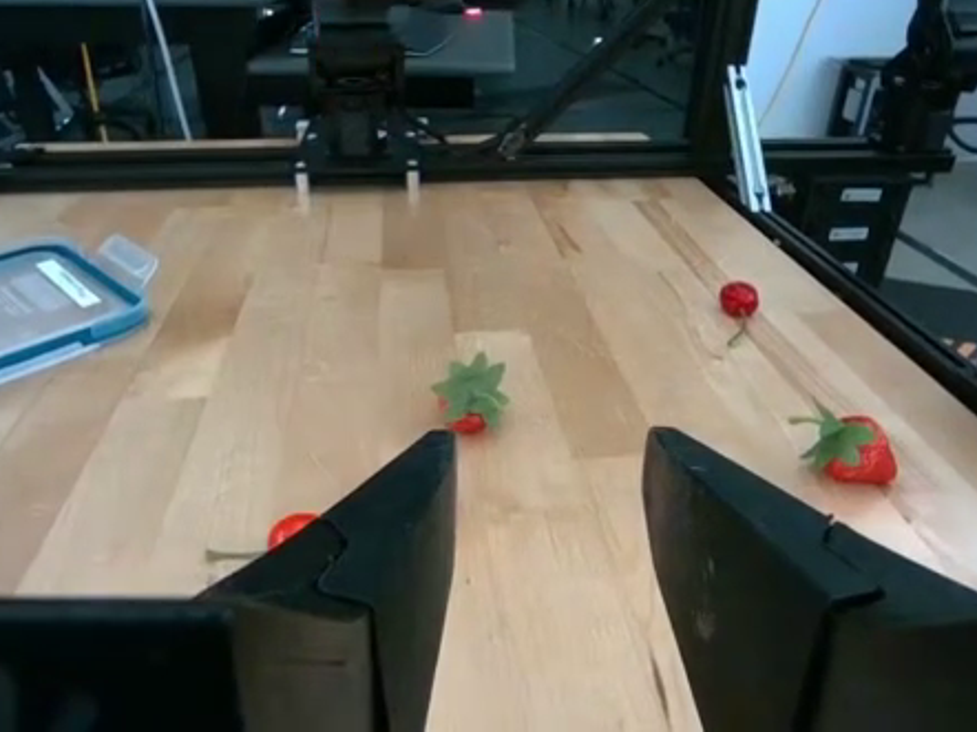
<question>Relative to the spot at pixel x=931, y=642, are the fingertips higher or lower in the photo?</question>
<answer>Higher.</answer>
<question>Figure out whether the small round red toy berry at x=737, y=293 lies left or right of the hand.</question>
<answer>Right.</answer>
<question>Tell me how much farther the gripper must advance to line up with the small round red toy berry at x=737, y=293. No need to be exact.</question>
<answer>Approximately 37 centimetres.</answer>
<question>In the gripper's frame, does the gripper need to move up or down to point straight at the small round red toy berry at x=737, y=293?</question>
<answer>Down.</answer>
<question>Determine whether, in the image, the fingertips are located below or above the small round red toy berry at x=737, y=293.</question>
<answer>Below.</answer>
